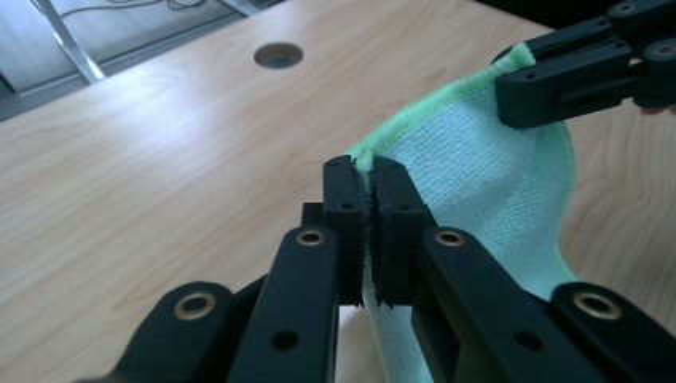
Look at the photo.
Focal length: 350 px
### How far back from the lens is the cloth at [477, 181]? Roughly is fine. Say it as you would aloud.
Thirteen centimetres.

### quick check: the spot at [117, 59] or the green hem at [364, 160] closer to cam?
The green hem at [364, 160].

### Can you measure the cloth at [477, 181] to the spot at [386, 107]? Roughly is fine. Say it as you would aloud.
Eighteen centimetres.

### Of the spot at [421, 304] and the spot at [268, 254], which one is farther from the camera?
The spot at [268, 254].

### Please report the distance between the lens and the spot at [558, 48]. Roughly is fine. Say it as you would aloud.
Thirteen centimetres.

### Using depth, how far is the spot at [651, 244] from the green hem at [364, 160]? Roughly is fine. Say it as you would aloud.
Twenty-three centimetres.

